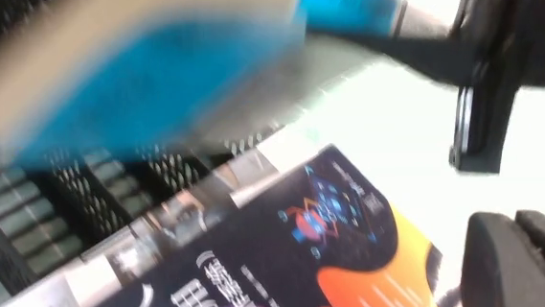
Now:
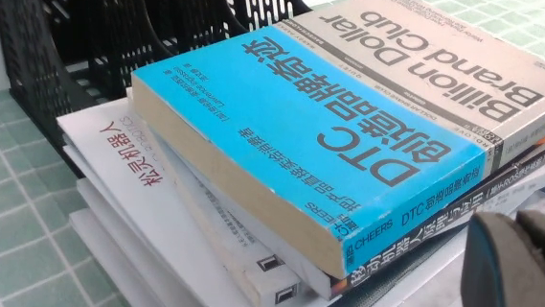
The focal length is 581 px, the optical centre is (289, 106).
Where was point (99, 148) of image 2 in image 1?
out of view
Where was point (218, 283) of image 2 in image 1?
out of view
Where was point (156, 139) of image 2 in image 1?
out of view
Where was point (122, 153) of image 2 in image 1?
out of view
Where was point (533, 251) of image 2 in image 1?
on the gripper
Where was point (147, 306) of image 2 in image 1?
out of view
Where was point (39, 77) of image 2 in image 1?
out of view
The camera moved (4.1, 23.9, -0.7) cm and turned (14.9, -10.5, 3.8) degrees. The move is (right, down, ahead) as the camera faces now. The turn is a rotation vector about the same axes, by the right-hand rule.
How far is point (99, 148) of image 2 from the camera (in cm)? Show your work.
Same point in image 1: out of view, so can't triangulate
Estimated depth: about 36.0 cm
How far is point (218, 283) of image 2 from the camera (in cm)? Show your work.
Same point in image 1: out of view, so can't triangulate
Estimated depth: about 28.9 cm
